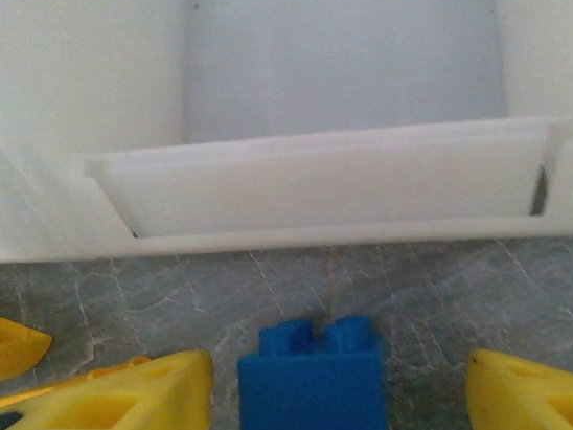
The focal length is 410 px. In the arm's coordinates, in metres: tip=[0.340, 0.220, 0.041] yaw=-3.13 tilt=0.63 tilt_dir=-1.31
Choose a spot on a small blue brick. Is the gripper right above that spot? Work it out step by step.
Small blue brick: pixel (311, 382)
Spot straight below the gripper: (340, 370)
Gap right in the image ≈ -0.005 m
Gap up in the image ≈ -0.002 m
Image right, in the arm's axes = (cos(yaw), sin(yaw)) = (cos(-3.13), sin(-3.13)) = (-1.000, -0.012)
Image up, in the arm's axes = (-sin(yaw), cos(yaw)) = (0.012, -1.000)
Move = gap right × image right + gap up × image up = -0.005 × (-1.000, -0.012) + (-0.002) × (0.012, -1.000) = (0.005, 0.002) m
New position = tip + move = (0.340, 0.220) + (0.005, 0.002) = (0.345, 0.222) m
Distance to move = √(0.005² + 0.002²) = 0.005 m
Lined up (within 0.02 m)? 0.005 < 0.02, so yes
